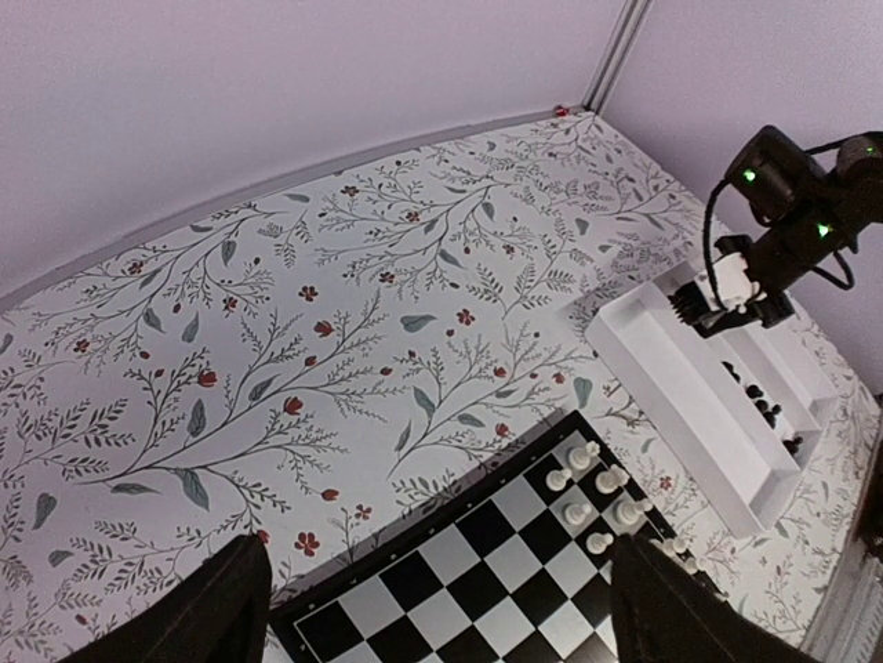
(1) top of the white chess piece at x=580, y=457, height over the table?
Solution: 41 mm
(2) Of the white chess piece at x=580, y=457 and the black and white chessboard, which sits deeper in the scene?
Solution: the white chess piece
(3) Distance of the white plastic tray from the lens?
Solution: 433 mm
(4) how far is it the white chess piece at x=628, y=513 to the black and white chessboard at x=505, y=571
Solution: 107 mm
